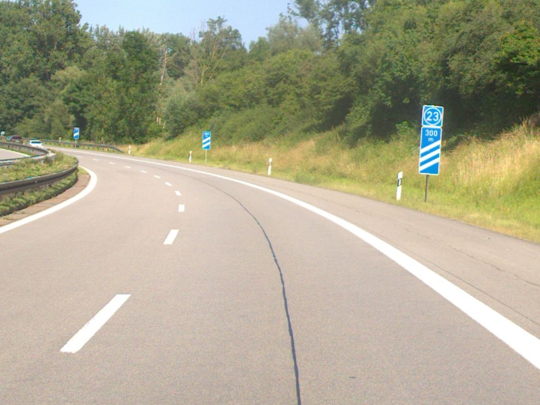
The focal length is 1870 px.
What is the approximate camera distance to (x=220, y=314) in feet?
59.2

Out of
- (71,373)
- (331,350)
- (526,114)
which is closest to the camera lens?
(71,373)

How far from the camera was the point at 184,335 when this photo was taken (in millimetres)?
16029

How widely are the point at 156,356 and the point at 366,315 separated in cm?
387

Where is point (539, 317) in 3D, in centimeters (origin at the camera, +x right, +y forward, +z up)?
(253, 1752, -107)

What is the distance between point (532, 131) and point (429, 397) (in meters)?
58.9

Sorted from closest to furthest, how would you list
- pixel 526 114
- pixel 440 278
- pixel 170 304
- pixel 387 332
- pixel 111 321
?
1. pixel 387 332
2. pixel 111 321
3. pixel 170 304
4. pixel 440 278
5. pixel 526 114

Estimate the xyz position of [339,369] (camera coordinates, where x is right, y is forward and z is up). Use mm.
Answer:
(497, 13426, -1191)

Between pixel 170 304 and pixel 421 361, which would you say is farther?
pixel 170 304

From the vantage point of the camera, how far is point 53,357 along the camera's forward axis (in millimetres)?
14343

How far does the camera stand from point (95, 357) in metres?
14.3

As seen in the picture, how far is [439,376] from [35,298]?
7.82 metres

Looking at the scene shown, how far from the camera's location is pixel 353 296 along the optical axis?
20.1 m

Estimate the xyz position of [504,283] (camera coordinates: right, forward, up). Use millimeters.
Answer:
(2789, 22211, -949)

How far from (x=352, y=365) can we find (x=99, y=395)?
7.85 ft

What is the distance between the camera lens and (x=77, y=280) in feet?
75.5

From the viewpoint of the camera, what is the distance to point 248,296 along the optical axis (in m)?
20.1

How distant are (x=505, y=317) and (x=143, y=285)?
5.91m

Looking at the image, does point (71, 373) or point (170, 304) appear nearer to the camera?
point (71, 373)

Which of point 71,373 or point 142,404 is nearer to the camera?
point 142,404

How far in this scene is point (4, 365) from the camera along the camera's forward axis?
13.8 metres

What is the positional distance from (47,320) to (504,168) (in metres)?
48.7

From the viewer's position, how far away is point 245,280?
22.8m
